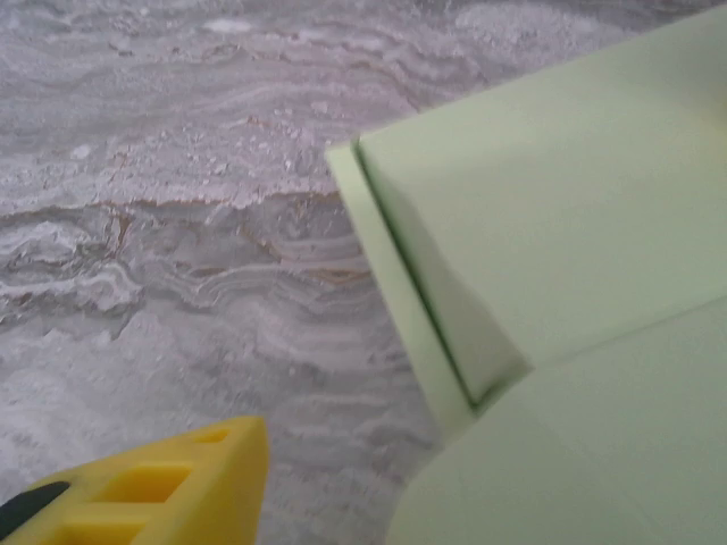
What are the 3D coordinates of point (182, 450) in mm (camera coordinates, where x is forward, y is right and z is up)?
(74, -31, -30)

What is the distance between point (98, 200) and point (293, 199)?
97mm

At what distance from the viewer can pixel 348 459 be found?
135mm

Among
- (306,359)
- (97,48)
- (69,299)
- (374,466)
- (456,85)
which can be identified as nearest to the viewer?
(374,466)

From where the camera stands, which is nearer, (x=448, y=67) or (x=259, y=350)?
(x=259, y=350)

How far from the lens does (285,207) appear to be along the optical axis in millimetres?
189

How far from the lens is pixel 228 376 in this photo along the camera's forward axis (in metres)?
0.154

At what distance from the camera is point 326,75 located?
230 millimetres

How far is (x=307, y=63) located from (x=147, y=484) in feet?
0.726

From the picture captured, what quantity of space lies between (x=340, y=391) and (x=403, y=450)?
0.028 meters

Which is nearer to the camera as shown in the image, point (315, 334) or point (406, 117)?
point (315, 334)

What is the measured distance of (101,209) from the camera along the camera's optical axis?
0.670 ft

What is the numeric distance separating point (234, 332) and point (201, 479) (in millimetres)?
101

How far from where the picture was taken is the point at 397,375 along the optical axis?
146 millimetres

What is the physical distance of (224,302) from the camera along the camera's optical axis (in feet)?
0.555

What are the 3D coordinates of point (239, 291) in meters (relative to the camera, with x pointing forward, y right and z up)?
(0.171, -0.050, -0.007)

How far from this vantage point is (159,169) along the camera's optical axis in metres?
0.212
